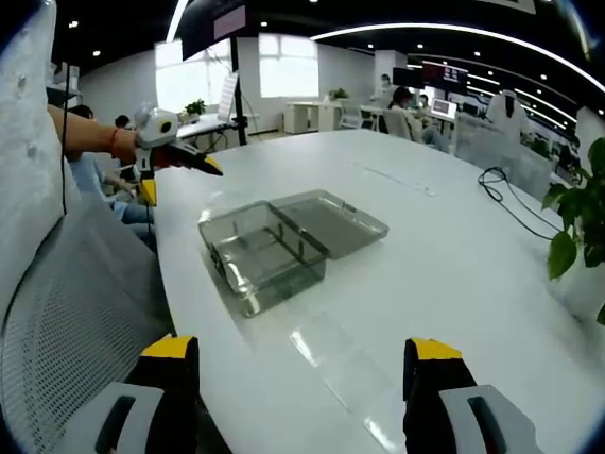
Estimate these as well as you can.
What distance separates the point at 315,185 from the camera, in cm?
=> 51.7 cm
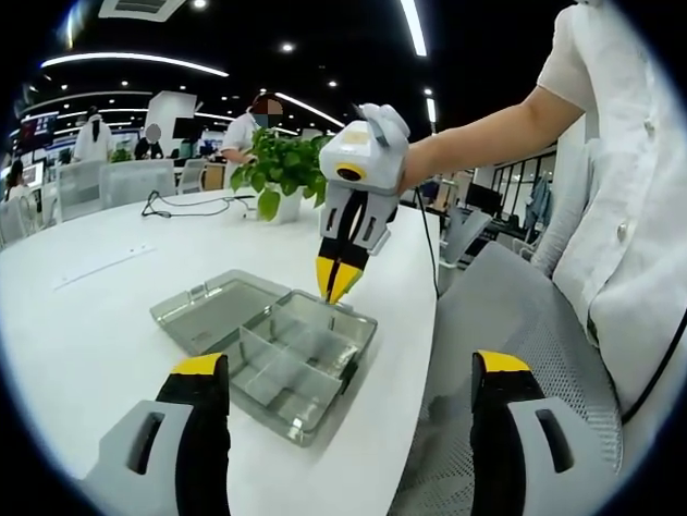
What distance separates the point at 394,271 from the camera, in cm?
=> 52.0 cm
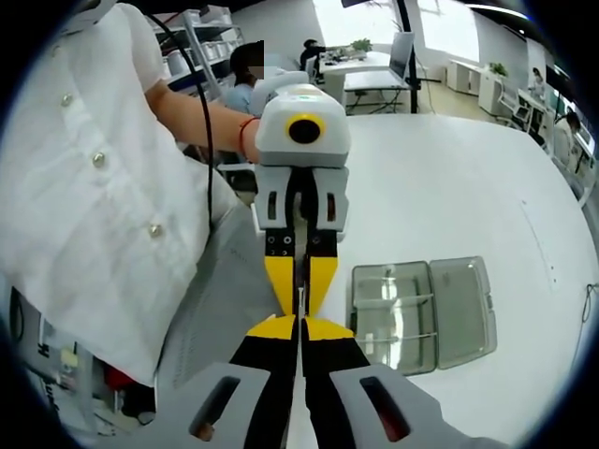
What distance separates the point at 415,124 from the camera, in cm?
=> 53.1 cm
